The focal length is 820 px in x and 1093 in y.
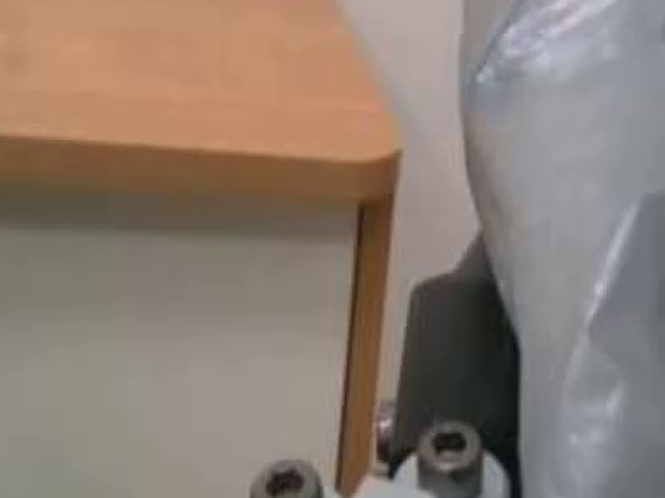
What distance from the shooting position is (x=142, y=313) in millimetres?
314

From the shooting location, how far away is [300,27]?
411 mm

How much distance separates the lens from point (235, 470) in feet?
1.13

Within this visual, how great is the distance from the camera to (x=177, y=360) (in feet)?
1.06

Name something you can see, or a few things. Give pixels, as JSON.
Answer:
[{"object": "bag", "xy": [635, 242]}]

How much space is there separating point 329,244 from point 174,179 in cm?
6.3

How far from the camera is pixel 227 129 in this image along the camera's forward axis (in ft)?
0.97

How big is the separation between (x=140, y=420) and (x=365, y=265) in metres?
0.10

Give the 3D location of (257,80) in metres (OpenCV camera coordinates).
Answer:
(-0.029, -0.052, 0.342)

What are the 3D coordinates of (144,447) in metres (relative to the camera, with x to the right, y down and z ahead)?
(-0.072, 0.058, 0.334)

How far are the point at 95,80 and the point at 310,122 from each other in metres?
0.08

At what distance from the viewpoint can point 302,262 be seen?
316mm

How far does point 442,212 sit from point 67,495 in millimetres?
404

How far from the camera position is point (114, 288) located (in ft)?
1.01

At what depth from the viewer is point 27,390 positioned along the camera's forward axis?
318mm
